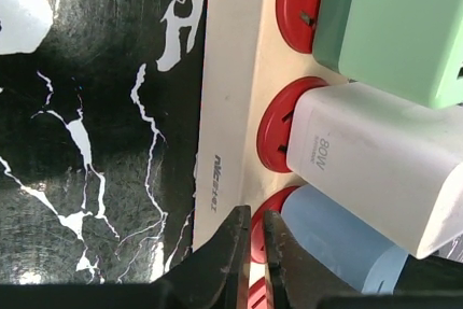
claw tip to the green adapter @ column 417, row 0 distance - 86 millimetres
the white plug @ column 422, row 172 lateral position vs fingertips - 43 millimetres to the right
